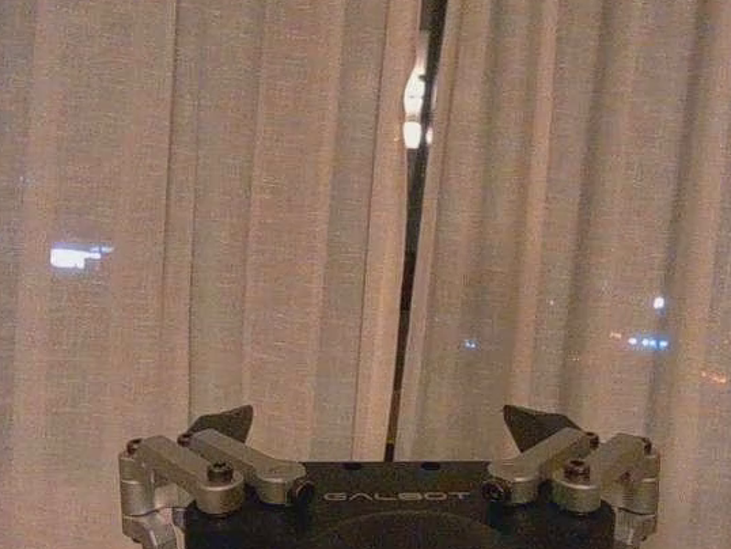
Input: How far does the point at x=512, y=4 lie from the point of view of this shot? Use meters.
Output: 0.797 meters
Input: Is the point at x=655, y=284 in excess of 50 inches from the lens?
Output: no
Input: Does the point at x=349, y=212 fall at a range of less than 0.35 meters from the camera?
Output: no
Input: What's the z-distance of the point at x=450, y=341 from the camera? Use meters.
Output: 0.809 meters
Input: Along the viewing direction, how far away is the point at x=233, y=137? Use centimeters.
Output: 78.3 centimeters
